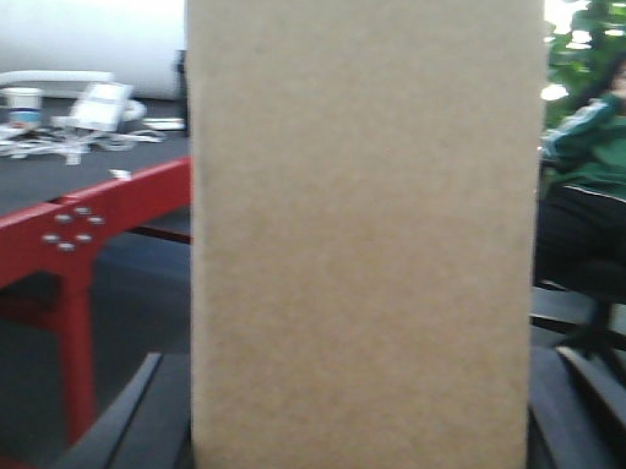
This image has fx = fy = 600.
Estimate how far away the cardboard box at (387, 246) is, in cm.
8.5
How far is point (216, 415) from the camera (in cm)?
8.7
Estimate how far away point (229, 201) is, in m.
0.086
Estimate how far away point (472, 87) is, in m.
0.086
